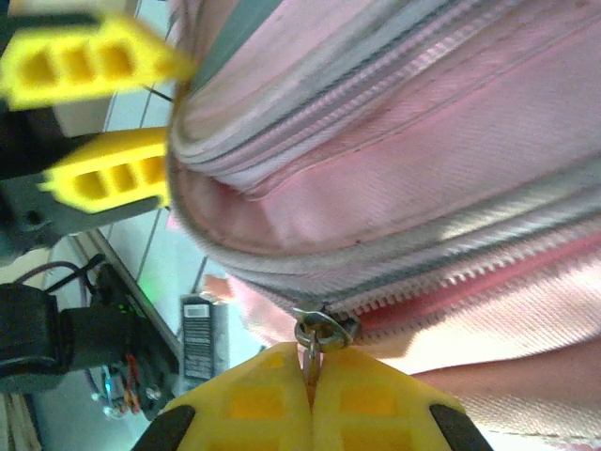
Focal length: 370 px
farther from camera: the spot at pixel [47, 318] or the spot at pixel [92, 300]? the spot at pixel [92, 300]
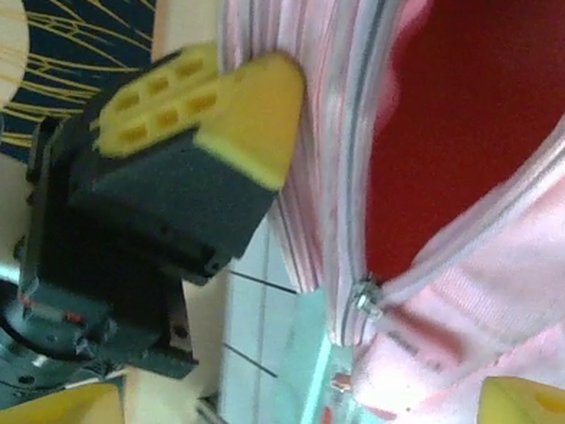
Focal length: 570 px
farther from camera: the spot at pixel [258, 78] or the spot at pixel [42, 26]? the spot at pixel [42, 26]
